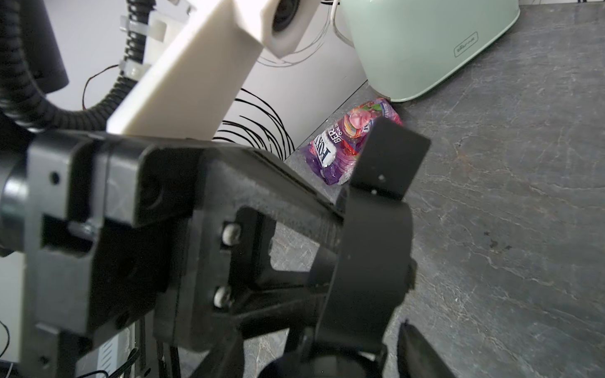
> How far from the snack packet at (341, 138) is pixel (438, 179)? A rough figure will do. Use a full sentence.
The real-world distance between pixel (438, 179) and the snack packet at (341, 138) is approximately 14 cm.
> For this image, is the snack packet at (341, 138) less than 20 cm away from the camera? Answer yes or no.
no
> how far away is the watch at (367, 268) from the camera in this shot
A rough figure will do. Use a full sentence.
The camera's distance to the watch at (367, 268) comes out to 8 cm.
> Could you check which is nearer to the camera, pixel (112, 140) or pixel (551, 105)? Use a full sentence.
Looking at pixel (112, 140) and pixel (551, 105), the camera sits closer to pixel (112, 140).
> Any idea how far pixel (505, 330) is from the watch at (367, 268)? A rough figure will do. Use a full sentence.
Pixel (505, 330) and the watch at (367, 268) sit about 21 cm from each other.
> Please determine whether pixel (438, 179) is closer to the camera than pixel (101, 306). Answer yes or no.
no
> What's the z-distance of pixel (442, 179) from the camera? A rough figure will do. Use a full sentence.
The z-distance from the camera to pixel (442, 179) is 31 cm.
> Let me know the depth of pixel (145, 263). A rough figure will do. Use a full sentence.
Along the camera's viewing axis, pixel (145, 263) is 9 cm out.
